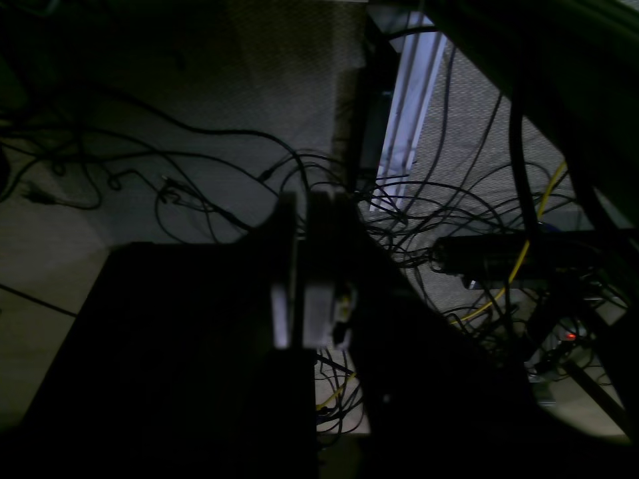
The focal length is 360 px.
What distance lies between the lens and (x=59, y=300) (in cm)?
104.7

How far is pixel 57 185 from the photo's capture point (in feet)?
2.539

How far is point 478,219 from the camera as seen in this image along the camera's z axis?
83.6 centimetres

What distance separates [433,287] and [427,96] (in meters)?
0.547

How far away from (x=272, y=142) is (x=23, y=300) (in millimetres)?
929

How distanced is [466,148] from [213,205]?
53.9 centimetres

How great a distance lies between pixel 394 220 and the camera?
0.814 meters

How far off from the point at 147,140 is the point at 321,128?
340 millimetres

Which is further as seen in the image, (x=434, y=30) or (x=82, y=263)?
(x=82, y=263)

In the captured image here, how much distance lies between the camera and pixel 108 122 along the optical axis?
0.673 m

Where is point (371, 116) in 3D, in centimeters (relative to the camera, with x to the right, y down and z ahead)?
(8.9, -21.3, 63.2)

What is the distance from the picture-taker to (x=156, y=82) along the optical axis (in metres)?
0.625

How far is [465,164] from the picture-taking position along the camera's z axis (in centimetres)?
74.1

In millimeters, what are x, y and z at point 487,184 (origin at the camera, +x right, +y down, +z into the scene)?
(353, -115, 773)

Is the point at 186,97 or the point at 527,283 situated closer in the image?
the point at 186,97

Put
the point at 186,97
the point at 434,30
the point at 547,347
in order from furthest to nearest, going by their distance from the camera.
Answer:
the point at 547,347, the point at 186,97, the point at 434,30

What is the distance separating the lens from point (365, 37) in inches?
22.38

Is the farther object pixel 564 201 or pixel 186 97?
pixel 564 201

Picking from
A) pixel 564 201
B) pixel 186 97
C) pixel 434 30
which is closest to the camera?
pixel 434 30

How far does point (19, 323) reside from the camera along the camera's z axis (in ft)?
3.631

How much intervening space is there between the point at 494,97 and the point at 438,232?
0.316 meters

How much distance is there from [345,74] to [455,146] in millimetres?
263

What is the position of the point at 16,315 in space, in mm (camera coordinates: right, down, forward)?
(-939, 234, 1077)
